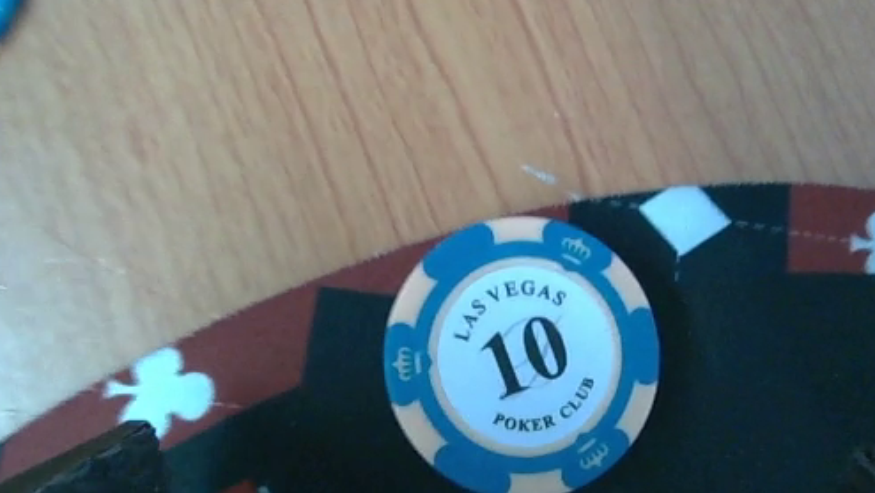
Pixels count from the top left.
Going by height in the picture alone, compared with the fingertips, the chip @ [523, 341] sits higher.
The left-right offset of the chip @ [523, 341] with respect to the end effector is 2 mm to the right.
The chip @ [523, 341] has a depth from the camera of 99 mm.
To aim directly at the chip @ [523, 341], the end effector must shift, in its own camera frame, up.
